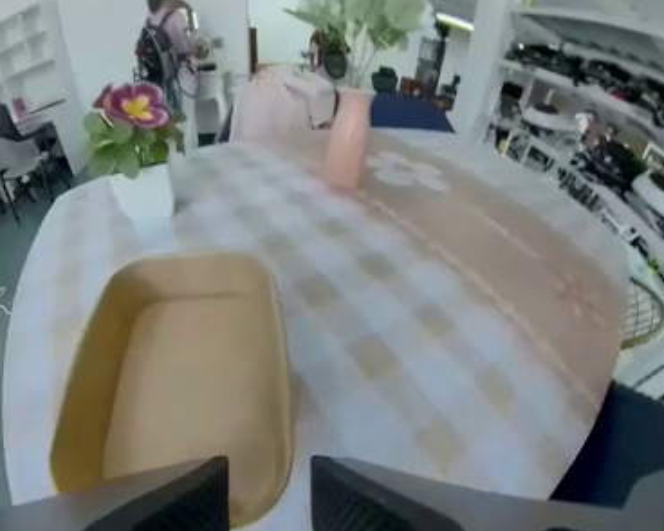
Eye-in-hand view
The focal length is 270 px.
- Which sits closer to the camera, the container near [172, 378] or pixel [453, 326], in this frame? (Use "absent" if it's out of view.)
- The container near [172, 378]
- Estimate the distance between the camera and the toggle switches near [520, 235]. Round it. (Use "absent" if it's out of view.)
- absent
